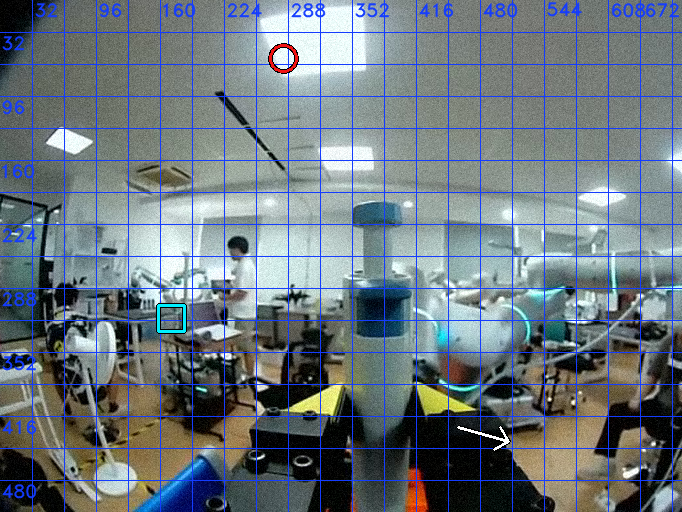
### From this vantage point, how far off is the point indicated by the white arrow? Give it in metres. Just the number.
1.49

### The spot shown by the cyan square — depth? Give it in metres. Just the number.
2.68

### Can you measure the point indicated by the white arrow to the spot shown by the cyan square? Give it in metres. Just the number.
3.49

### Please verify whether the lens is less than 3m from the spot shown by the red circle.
Yes

